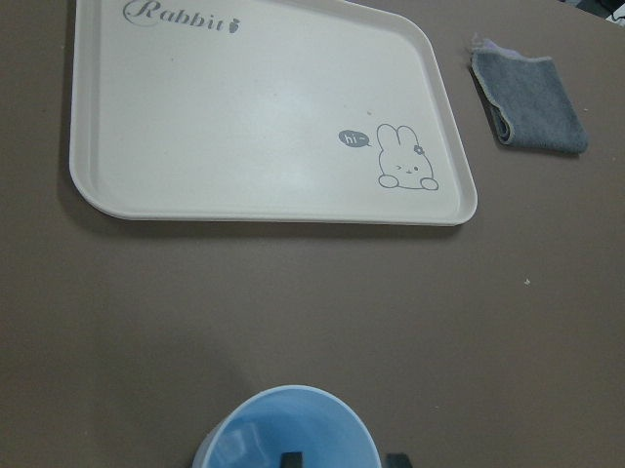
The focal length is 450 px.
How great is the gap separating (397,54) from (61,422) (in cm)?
39.8

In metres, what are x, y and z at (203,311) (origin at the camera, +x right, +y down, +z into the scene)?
(-0.065, 0.045, 0.272)

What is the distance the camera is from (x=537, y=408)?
342 millimetres

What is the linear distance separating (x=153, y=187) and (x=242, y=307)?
94mm

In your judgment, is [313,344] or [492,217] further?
[492,217]

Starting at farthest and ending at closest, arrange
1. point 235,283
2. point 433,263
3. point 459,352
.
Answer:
point 433,263 > point 459,352 > point 235,283

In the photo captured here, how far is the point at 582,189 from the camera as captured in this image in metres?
0.474

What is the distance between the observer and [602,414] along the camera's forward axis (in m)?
0.366

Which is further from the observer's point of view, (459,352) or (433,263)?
(433,263)

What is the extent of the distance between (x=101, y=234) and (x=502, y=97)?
40.0 centimetres

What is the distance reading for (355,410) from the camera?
28.5 cm

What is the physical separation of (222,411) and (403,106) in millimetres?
297

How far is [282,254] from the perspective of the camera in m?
0.306

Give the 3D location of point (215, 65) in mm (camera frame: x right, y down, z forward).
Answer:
(-74, -129, 342)

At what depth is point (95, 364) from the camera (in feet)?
0.783

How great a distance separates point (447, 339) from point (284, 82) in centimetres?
23.6

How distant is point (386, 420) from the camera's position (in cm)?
29.1

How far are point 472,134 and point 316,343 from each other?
0.874 feet

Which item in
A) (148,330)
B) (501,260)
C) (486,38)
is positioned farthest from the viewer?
(486,38)

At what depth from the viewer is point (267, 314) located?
286 millimetres

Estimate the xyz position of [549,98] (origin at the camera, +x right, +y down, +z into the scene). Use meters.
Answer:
(0.259, -0.151, 0.496)

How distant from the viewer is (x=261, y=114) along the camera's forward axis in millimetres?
343

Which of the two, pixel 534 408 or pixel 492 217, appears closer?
pixel 534 408
